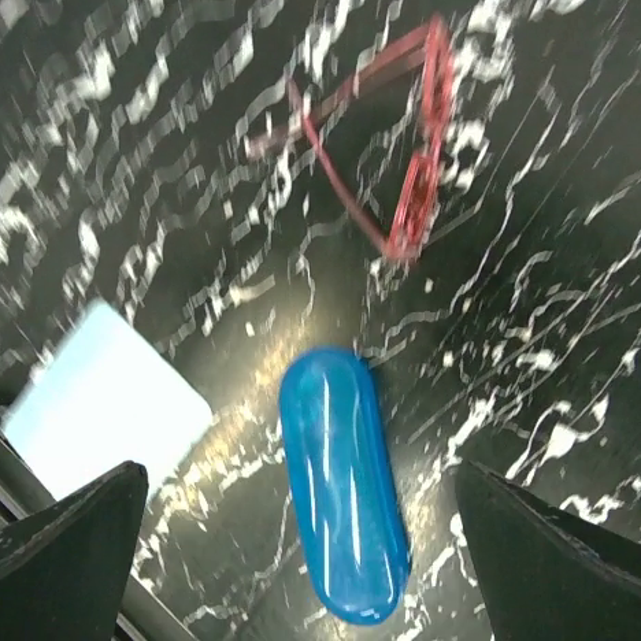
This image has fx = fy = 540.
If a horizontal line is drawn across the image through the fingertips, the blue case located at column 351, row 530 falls below it.
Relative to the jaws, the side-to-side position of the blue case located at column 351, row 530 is 0.03 metres to the right.
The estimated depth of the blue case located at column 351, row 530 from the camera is 0.31 metres.
